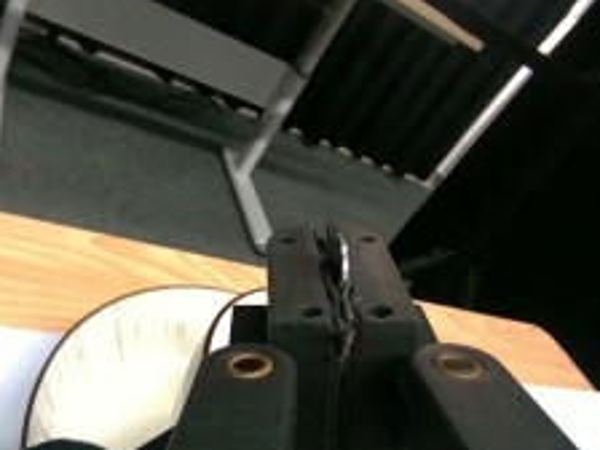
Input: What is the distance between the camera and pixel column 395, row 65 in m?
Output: 2.3m
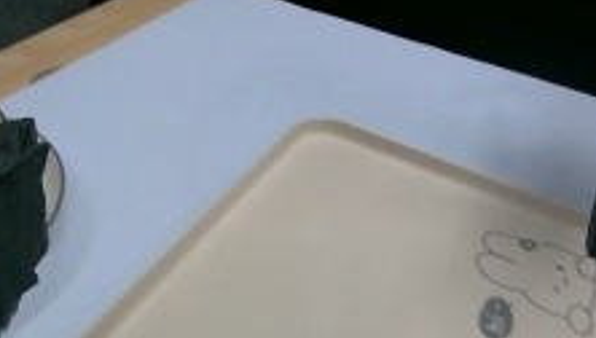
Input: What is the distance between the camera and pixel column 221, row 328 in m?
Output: 0.3m
